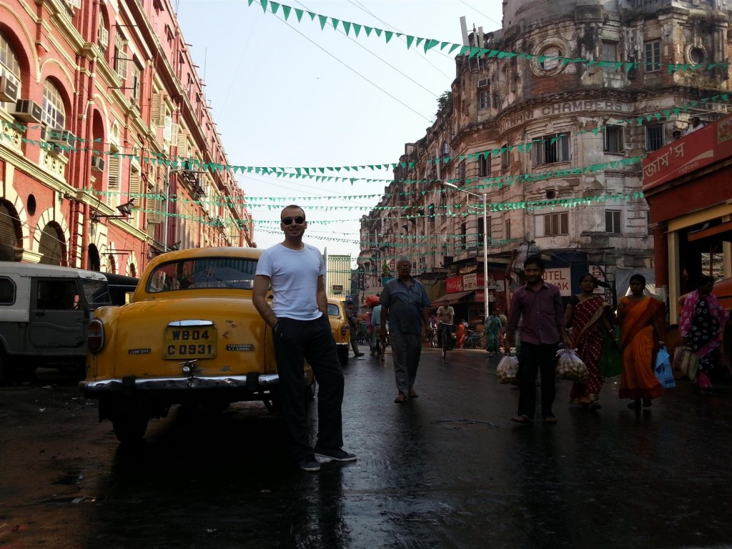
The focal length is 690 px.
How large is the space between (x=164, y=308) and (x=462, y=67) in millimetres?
41175

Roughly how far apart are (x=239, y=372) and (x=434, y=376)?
808 centimetres

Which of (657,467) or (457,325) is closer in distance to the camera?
(657,467)

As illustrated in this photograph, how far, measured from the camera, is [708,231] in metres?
14.7

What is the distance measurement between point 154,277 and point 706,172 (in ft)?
43.0

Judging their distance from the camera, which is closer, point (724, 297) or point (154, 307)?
point (154, 307)

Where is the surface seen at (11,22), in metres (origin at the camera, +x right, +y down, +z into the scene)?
(-9.17, -6.52, 17.83)

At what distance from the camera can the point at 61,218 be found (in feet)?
72.3

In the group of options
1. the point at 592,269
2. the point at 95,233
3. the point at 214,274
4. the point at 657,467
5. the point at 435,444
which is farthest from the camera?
the point at 592,269

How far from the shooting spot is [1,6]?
56.2 feet

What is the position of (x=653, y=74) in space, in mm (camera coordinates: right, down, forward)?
(15117, -10497, 36188)

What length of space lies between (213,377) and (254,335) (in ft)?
1.52

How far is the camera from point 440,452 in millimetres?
5375

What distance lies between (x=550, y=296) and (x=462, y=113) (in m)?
38.3

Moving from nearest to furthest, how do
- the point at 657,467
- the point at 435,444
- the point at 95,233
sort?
the point at 657,467 < the point at 435,444 < the point at 95,233

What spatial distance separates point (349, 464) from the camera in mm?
4984

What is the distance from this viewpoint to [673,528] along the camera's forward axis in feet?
11.2

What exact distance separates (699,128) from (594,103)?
2055cm

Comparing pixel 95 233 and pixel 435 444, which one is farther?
pixel 95 233

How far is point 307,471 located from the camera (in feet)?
15.5

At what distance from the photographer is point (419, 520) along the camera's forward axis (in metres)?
3.57

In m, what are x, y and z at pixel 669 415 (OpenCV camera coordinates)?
(3.38, 1.57, 7.68)

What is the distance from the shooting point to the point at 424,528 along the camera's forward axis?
3.43 metres
